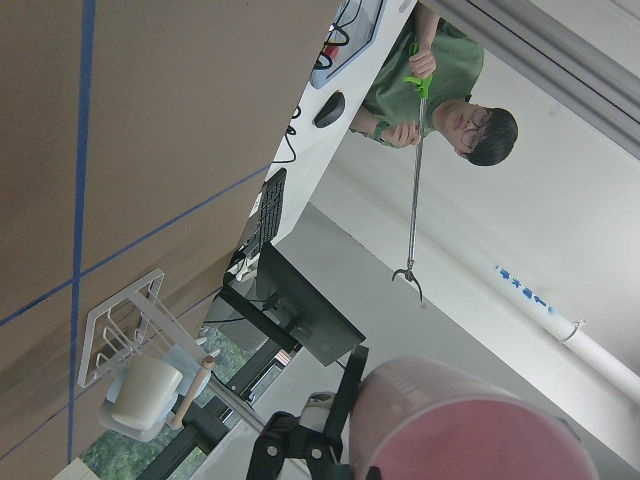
Question: Depth of the spot at (x=170, y=146) from the viewer, in inches? Number only.
Answer: 20.9

Question: Find the distance between the spot at (x=261, y=160) and the camera. Use inches. Number only.
Answer: 31.2

Question: For this image, determine the depth of the spot at (x=283, y=107). Use inches. Number only.
Answer: 28.2

Question: Going by depth from the camera, is the spot at (x=306, y=318) the nearer one relative to the spot at (x=165, y=372)? Reply YES or NO.
Answer: NO

Question: The spot at (x=167, y=191) — depth, in inches? Number only.
Answer: 23.5

Question: Give an estimate of the distance between the spot at (x=165, y=372) and the spot at (x=261, y=160). Use inches. Number only.
Answer: 14.6

Question: What's the range from the camera to the spot at (x=459, y=54), in inches? Number only.
Answer: 58.2

